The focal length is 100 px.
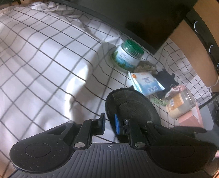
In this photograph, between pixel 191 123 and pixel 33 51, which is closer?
pixel 33 51

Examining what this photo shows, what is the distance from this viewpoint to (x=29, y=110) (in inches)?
4.72

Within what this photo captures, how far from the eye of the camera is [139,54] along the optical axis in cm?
26.9

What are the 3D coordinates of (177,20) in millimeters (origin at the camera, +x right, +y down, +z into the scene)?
(213, -216, 210)

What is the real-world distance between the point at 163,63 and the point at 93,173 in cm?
46.0

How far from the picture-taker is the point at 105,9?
9.48 inches

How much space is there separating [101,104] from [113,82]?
0.262 ft

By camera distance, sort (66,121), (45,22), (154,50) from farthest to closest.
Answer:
(154,50)
(45,22)
(66,121)

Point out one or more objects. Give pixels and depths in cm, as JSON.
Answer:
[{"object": "checked sheet", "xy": [41, 65], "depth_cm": 16.6}]

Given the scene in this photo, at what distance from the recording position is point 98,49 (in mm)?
237

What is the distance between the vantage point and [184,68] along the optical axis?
0.396 metres

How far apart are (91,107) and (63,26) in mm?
224

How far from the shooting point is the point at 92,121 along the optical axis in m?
0.096

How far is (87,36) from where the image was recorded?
9.30 inches

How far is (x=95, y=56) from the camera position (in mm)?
223

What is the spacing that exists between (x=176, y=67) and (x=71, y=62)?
470mm

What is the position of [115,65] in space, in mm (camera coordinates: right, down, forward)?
(15, -74, 302)

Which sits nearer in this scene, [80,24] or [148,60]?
[80,24]
